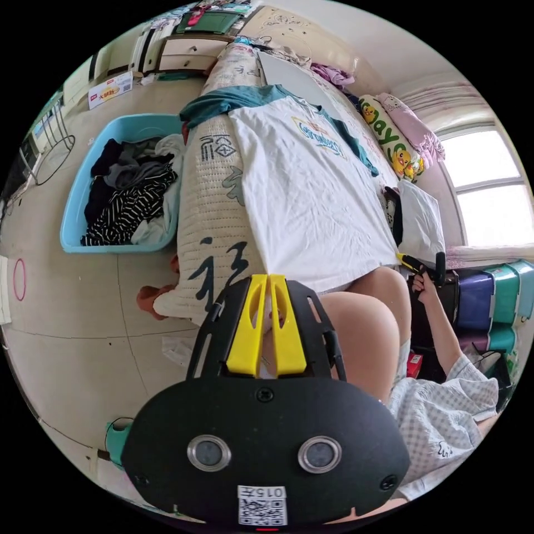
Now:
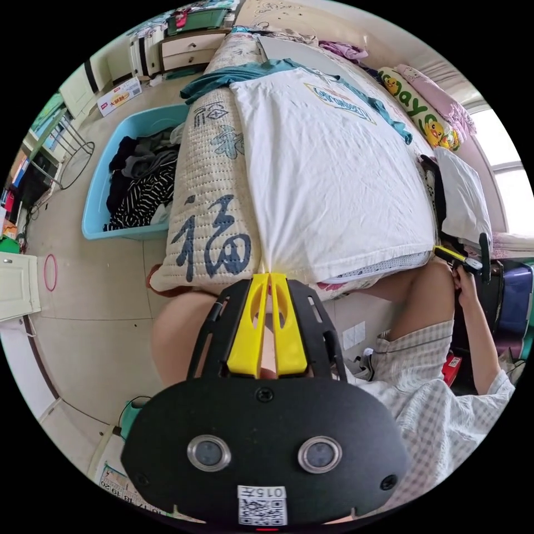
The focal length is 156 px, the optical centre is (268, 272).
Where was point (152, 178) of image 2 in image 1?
[135, 191]
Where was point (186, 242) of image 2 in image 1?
[206, 280]
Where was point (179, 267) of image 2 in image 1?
[199, 300]
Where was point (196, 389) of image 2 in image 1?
on the gripper
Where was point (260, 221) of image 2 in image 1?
[269, 266]
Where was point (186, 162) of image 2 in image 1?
[198, 200]
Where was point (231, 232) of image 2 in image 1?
[246, 273]
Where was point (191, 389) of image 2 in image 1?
on the gripper
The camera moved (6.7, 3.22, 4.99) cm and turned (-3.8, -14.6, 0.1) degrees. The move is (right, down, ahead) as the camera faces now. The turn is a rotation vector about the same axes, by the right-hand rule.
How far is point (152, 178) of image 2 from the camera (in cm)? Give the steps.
Match in image 1: (135, 191)
Lens distortion: too large to triangulate
Depth: about 39.6 cm
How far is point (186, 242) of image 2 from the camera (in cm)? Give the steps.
Match in image 1: (206, 280)
Lens distortion: too large to triangulate
Depth: about 16.9 cm
